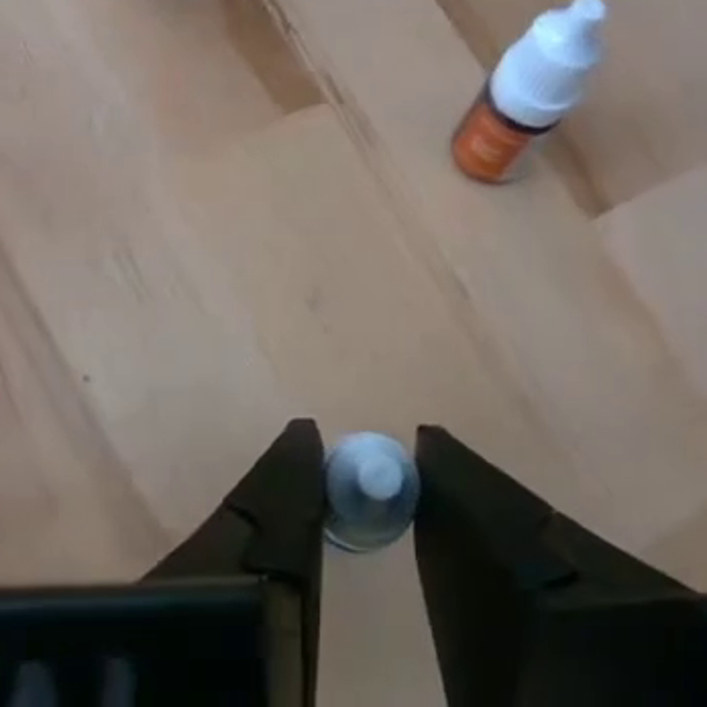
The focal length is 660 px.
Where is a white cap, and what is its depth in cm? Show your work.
Position in the image: (369, 481)
Edges: (370, 551), (374, 433)
Size in the image = sqrt((374 - 370)**2 + (551 - 433)**2) = 118 px
True size ~ 1.6 cm
Depth = focal length * true size / size in the image = 660 * 1.6 / 118 = 8.9 cm
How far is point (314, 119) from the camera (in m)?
0.158
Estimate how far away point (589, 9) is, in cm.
12.1
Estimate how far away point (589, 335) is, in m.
0.152
